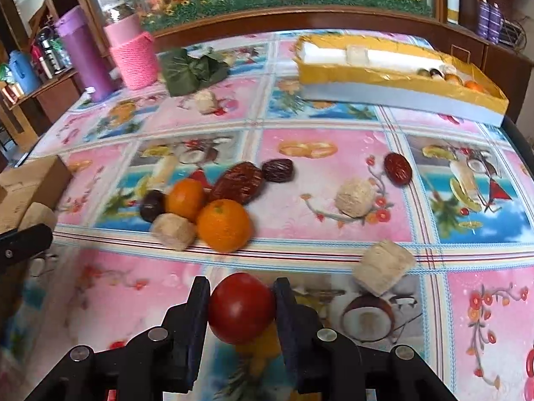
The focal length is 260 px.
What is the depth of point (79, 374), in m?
0.052
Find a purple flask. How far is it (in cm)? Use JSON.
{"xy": [72, 25], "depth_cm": 33.0}
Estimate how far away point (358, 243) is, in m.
0.162
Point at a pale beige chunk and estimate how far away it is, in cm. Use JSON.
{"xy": [383, 265], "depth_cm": 12.2}
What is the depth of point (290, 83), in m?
0.322
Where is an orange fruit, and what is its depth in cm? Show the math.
Location: (224, 224)
Edge pixels: (205, 206), (244, 245)
Size in the image = √((244 − 205)² + (245 − 206)²) = 55 px
Real size ≈ 3.5 cm
Depth = focal length × real size / size in the image = 260 × 3.5 / 55 = 16.5 cm
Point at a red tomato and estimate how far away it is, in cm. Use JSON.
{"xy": [241, 304], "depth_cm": 10.1}
